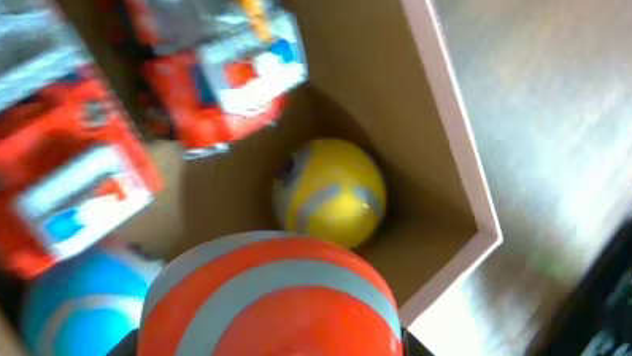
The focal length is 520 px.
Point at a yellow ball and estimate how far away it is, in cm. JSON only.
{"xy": [329, 191], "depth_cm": 23.5}
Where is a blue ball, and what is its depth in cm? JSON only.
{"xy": [78, 328], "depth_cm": 18.0}
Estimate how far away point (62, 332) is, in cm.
17.9
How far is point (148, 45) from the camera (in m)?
0.20
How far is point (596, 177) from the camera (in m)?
0.46
